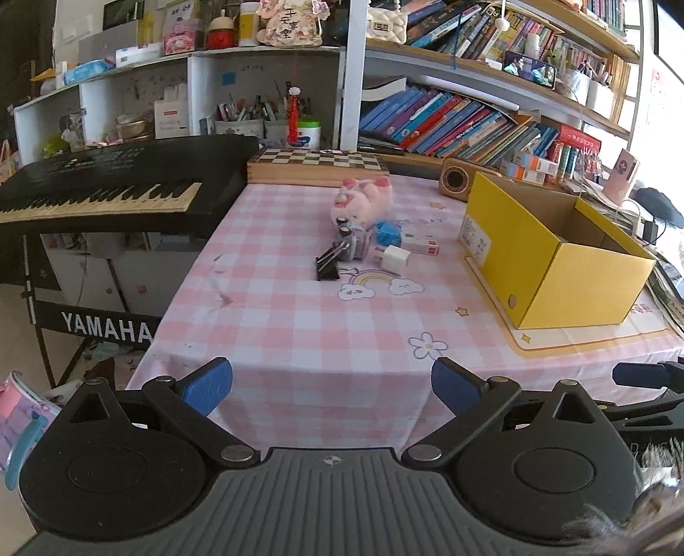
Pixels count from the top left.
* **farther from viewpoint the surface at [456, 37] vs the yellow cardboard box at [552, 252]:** surface at [456, 37]
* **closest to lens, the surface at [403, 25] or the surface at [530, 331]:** surface at [530, 331]
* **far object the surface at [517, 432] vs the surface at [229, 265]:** surface at [229, 265]
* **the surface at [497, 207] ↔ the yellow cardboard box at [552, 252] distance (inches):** 5.0
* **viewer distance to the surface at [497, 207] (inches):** 14.6
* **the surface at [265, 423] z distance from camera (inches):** 12.8
